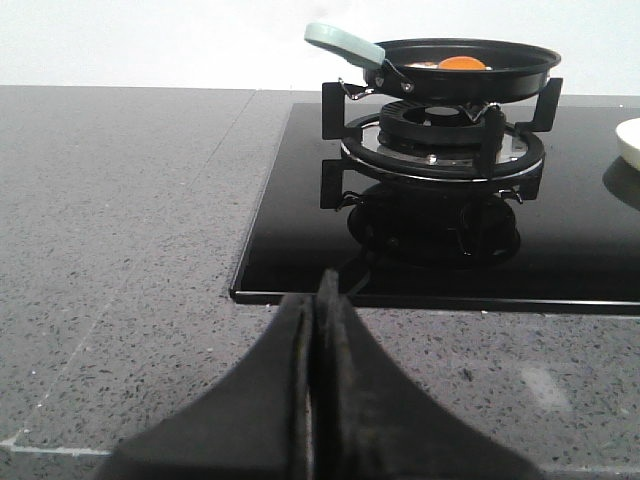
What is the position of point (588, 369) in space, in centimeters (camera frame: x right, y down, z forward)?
(11.3, 6.4, 20.9)

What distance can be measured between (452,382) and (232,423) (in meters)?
0.16

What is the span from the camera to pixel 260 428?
0.06m

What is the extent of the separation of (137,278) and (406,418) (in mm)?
229

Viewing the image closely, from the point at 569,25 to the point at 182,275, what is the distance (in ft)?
2.08

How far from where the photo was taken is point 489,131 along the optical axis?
364 millimetres

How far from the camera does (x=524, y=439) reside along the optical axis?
178 mm

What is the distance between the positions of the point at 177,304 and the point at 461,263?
0.15m

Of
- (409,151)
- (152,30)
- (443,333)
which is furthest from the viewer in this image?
(152,30)

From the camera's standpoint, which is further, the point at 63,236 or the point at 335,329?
the point at 63,236

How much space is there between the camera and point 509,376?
205 millimetres

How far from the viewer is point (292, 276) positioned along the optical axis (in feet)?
0.87

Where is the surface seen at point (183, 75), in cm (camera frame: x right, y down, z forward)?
(-19.5, -20.2, 70.1)

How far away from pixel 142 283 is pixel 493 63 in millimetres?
378

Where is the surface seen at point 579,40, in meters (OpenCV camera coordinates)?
(0.351, -0.241, 0.671)

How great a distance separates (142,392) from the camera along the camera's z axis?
0.20m

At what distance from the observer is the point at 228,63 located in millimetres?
693

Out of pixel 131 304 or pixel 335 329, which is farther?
pixel 131 304

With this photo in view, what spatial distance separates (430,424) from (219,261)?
9.06 inches

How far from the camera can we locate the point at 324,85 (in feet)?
1.35

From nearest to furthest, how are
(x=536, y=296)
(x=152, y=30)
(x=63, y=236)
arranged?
(x=536, y=296) < (x=63, y=236) < (x=152, y=30)

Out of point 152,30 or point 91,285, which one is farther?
point 152,30

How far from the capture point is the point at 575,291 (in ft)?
0.83
